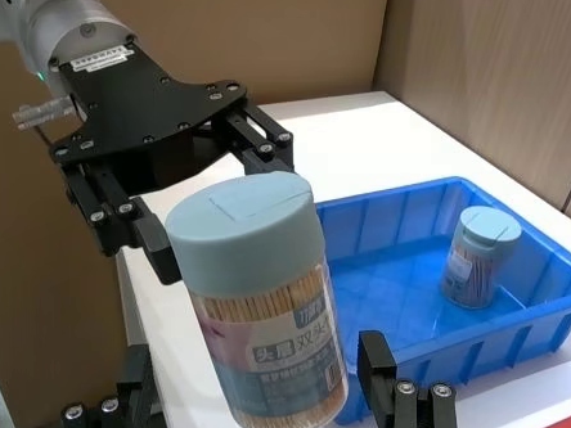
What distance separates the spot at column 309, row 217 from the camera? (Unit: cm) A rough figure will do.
16 centimeters
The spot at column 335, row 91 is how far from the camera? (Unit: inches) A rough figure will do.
34 inches
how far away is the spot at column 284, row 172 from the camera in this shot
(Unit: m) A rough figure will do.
0.18 meters
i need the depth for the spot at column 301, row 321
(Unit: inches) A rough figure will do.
6 inches
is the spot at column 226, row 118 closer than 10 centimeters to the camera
no
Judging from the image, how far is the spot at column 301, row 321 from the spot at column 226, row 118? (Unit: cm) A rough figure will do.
10 centimeters
